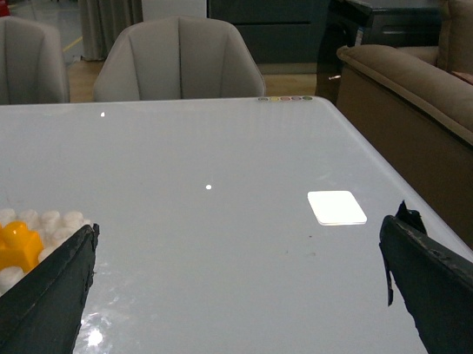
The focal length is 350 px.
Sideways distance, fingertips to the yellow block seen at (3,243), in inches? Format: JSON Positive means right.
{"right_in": -8.8}
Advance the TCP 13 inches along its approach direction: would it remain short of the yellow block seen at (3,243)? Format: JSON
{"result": false}
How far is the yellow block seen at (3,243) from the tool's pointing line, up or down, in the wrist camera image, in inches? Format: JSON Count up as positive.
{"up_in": -8.4}
